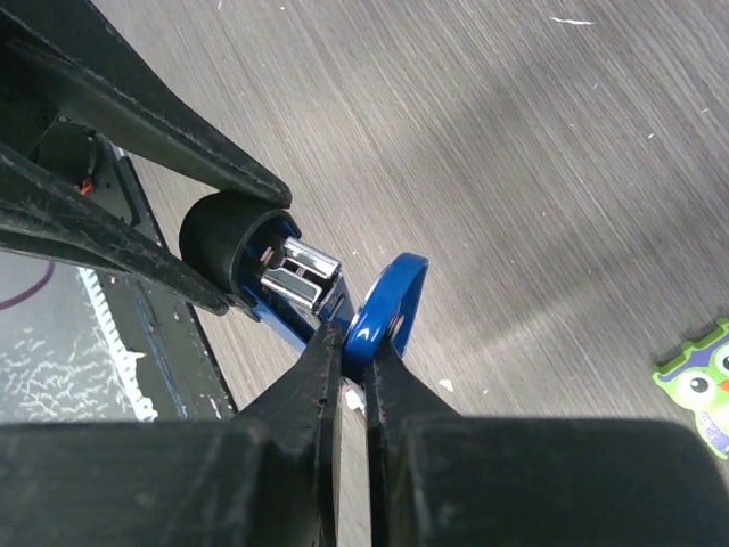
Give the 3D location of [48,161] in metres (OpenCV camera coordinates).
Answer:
(-0.299, -0.106, 0.464)

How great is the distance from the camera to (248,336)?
16.75 inches

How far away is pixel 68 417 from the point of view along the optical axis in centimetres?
55.8

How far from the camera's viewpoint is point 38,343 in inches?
22.84

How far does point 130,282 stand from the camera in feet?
1.618

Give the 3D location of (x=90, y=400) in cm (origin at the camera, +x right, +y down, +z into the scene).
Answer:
(-30.1, 14.0, 53.6)

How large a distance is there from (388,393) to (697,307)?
250 millimetres

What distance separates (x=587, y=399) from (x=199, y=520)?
1.020ft

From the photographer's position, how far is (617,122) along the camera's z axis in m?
0.282

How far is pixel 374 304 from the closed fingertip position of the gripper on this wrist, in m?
0.039

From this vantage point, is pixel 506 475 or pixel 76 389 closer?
pixel 506 475

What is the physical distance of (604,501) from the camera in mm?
31

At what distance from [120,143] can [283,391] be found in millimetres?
100

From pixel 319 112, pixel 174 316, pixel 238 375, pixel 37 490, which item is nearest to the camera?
pixel 37 490

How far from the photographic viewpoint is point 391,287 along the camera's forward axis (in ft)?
0.379

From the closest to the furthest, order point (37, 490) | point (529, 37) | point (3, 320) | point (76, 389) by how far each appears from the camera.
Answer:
point (37, 490)
point (529, 37)
point (76, 389)
point (3, 320)

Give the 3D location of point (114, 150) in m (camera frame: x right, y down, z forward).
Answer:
(-0.253, -0.124, 0.498)

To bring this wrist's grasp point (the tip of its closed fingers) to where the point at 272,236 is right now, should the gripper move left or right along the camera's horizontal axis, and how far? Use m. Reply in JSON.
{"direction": "left", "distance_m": 0.021}

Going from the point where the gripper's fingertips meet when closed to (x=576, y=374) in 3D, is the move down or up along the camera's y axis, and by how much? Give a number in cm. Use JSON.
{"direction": "down", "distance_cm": 4.2}

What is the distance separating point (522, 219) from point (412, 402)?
24.7 centimetres

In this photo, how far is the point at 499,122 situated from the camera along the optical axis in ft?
1.033

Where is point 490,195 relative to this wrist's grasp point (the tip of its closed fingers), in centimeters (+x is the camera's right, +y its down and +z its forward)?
(8.5, -7.0, 17.1)

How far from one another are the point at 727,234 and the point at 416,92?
205 millimetres

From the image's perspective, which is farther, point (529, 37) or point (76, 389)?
point (76, 389)

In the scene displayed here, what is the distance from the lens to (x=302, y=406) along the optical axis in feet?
0.285

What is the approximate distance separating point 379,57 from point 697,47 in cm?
19.3
